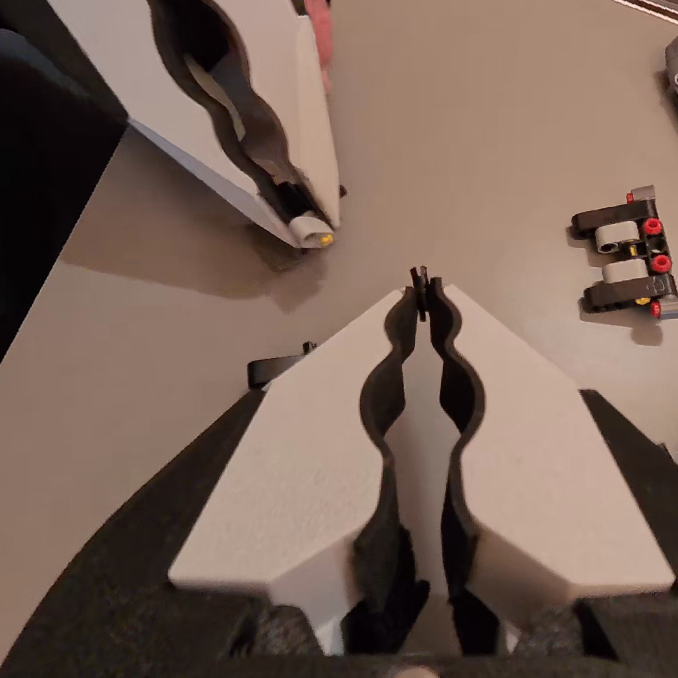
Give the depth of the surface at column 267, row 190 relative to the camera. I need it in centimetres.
Close to 17.8 centimetres.
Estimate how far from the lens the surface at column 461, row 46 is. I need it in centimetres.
24.8 centimetres or so.
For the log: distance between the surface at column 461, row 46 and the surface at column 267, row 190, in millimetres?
144 millimetres
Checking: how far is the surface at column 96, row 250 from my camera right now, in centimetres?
Depth: 22.6 centimetres.
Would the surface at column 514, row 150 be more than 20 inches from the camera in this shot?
No.
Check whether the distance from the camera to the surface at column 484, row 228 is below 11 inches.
Yes.
